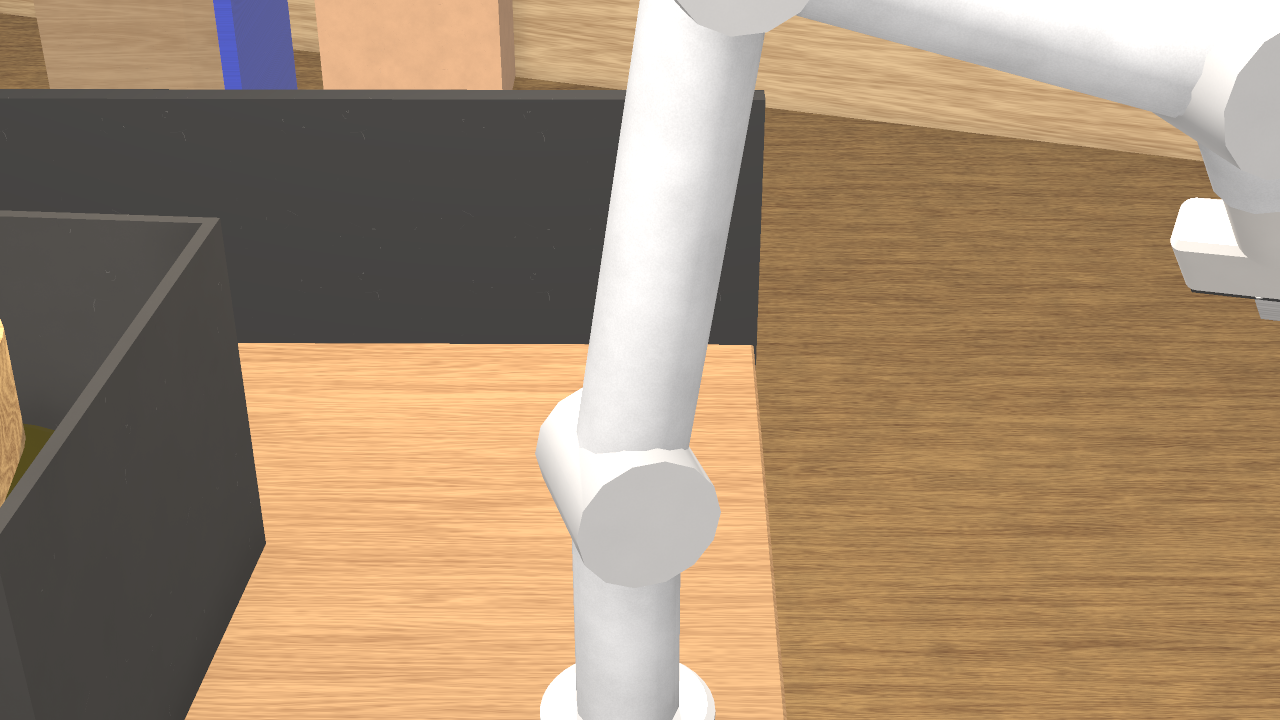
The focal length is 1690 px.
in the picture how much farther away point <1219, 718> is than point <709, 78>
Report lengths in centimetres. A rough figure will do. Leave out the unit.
153
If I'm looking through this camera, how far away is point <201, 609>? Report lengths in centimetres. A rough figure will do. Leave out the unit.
92
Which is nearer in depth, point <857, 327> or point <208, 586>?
point <208, 586>
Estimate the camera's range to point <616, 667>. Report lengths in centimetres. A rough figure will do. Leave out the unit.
82
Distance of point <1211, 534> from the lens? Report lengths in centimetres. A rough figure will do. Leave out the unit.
256
